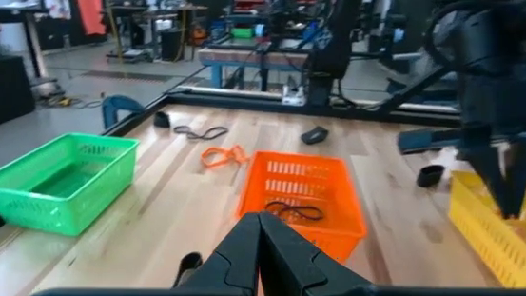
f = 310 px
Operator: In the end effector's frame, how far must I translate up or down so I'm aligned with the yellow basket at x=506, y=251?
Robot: For the arm to point straight at the yellow basket at x=506, y=251, its up/down shift in the gripper's frame is 10.1 centimeters down.
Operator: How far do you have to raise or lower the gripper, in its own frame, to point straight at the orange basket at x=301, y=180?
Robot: In the end effector's frame, the vertical correction needed to align with the orange basket at x=301, y=180 is 8.6 centimeters down.
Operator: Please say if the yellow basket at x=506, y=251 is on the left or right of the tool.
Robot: To bring the tool in line with the yellow basket at x=506, y=251, nudge it right.
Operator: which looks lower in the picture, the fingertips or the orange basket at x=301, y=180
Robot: In the picture, the fingertips appear lower than the orange basket at x=301, y=180.
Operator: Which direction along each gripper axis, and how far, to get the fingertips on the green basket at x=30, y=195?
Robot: In the end effector's own frame, reaching the green basket at x=30, y=195 takes a move of 20.3 centimeters left, 6.4 centimeters down and 17.0 centimeters forward.
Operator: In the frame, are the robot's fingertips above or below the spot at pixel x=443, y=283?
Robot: In the frame, the robot's fingertips are above the spot at pixel x=443, y=283.
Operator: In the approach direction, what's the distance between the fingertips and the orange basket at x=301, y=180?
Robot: To be level with the orange basket at x=301, y=180, the gripper must still advance 27.0 centimeters.
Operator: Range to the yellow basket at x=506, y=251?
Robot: The distance between the camera and the yellow basket at x=506, y=251 comes out to 26.8 centimeters.
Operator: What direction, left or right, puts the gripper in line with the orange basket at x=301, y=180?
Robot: Relative to my fingers, the orange basket at x=301, y=180 is on my right.
